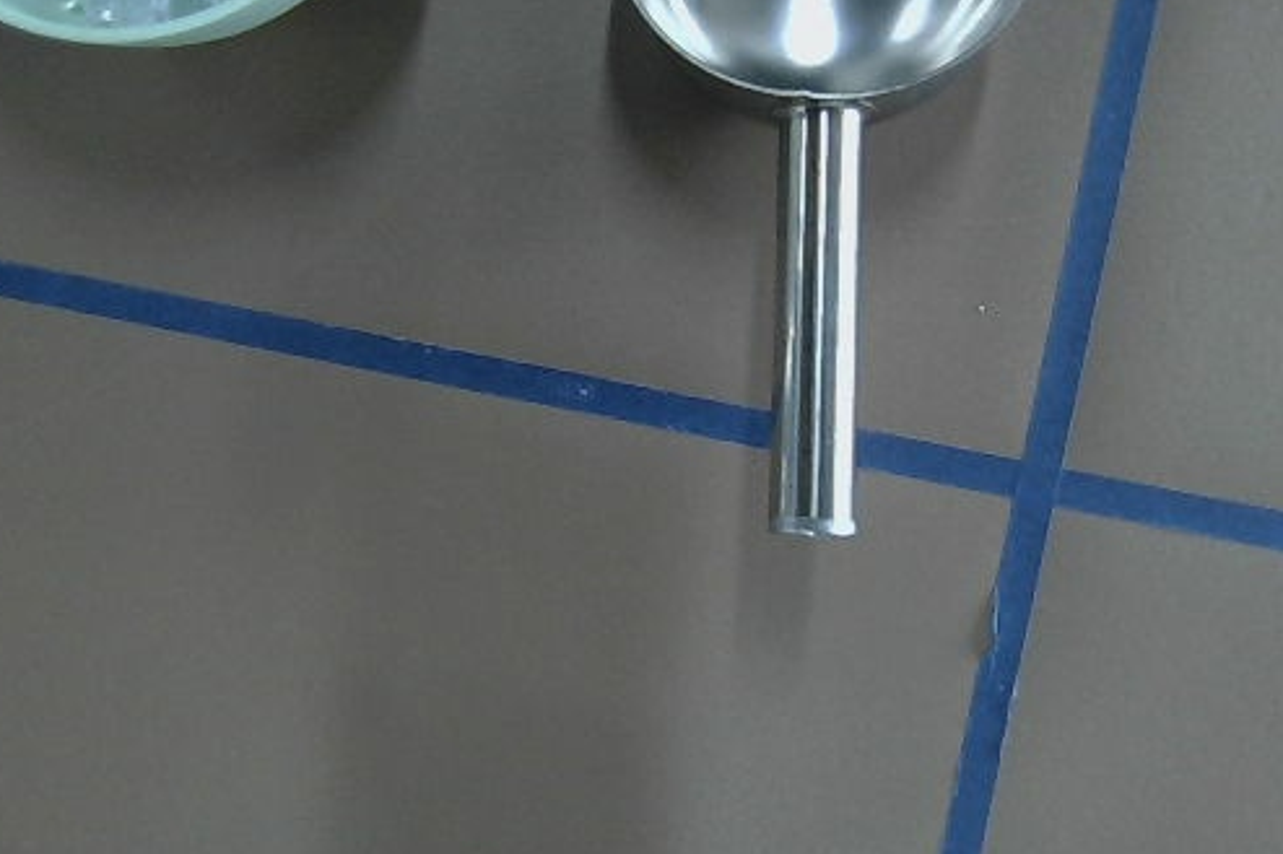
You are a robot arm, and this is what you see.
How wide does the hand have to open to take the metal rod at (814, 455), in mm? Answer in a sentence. The real width of the metal rod at (814, 455) is roughly 16 millimeters.
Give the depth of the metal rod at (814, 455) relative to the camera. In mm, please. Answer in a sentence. The range from the camera to the metal rod at (814, 455) is 256 millimeters.
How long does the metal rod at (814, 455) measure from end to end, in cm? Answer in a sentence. The estimate for the length of the metal rod at (814, 455) is 9.3 centimeters.
